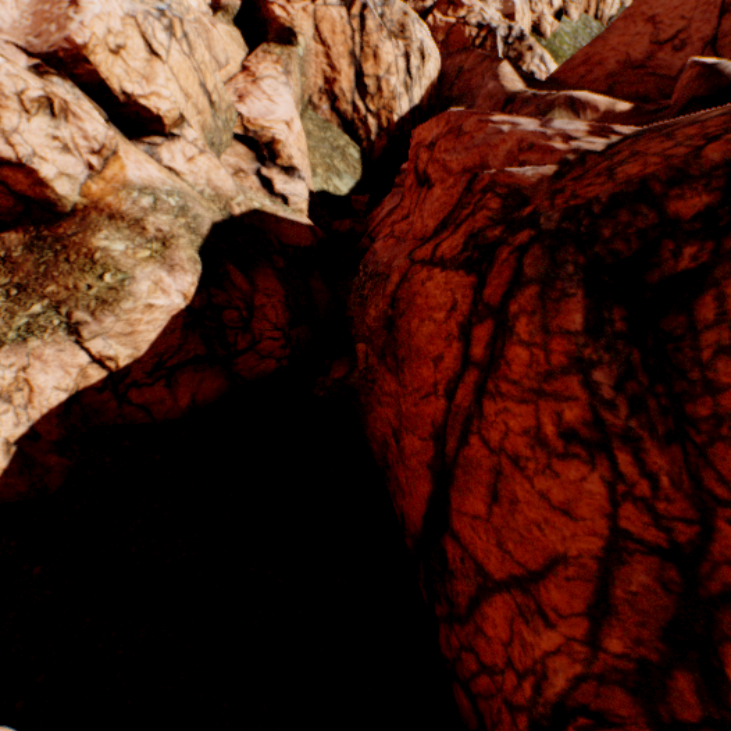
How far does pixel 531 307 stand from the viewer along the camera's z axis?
7.53 meters

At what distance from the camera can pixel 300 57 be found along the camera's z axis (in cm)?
2360

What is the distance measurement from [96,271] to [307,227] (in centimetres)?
808

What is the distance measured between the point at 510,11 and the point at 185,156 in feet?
140

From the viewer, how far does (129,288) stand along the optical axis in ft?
38.0

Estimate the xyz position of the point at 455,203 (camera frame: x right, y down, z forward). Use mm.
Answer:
(2368, -4250, 11228)

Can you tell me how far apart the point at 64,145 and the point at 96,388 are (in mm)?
6459

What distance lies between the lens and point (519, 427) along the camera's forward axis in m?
7.87

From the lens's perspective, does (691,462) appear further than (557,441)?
No

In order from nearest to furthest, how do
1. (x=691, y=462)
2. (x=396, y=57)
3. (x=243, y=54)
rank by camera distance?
(x=691, y=462) < (x=243, y=54) < (x=396, y=57)

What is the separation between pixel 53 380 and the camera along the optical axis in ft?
36.3

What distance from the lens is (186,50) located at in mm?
14658

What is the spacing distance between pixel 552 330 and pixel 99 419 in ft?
35.4

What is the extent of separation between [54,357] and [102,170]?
17.8ft

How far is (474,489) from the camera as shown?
29.2 ft

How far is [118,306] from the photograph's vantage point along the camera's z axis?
37.5 ft

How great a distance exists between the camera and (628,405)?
6.91 metres

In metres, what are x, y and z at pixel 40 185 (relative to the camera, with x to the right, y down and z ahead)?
(-8.22, -4.62, 11.59)

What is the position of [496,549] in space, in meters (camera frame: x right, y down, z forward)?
(2.48, 3.41, 8.42)

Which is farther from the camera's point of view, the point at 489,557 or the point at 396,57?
the point at 396,57

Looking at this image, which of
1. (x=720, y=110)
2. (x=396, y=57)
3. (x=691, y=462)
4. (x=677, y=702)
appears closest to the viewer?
(x=691, y=462)

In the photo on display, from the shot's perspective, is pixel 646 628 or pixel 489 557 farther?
pixel 489 557

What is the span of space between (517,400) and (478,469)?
174 centimetres
